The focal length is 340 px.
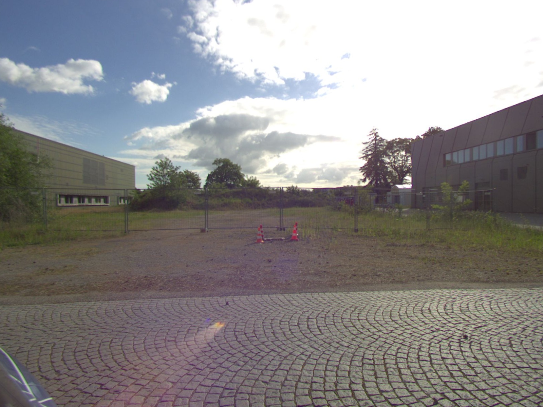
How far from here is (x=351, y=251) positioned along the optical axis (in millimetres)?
9699

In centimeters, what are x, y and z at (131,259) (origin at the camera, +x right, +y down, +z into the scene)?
(-358, 139, 884)

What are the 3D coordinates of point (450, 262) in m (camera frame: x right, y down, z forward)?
(4.35, 1.39, 8.06)

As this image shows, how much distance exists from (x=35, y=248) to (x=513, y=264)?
45.9 ft

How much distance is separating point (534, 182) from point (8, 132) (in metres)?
38.8

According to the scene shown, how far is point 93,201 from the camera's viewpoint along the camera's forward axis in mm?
64120

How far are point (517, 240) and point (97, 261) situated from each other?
13560 mm

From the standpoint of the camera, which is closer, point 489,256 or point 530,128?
point 489,256

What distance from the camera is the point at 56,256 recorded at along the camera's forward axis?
9.65 metres

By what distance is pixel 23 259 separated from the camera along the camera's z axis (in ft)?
29.9

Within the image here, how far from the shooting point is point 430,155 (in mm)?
46240

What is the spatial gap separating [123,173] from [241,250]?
7581 centimetres

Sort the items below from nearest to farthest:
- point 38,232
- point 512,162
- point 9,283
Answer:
point 9,283
point 38,232
point 512,162

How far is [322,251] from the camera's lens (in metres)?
9.63

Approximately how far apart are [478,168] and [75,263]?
39.1m

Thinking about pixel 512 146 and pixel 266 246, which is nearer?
pixel 266 246

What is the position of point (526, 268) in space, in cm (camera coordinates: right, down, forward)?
(551, 137, 708)

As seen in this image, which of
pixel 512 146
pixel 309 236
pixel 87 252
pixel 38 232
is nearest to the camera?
pixel 87 252

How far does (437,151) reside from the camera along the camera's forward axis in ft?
144

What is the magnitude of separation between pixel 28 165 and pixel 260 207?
47.0 m

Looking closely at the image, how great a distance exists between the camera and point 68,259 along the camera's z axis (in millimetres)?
9117

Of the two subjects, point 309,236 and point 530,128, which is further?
point 530,128

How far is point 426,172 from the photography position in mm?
47161
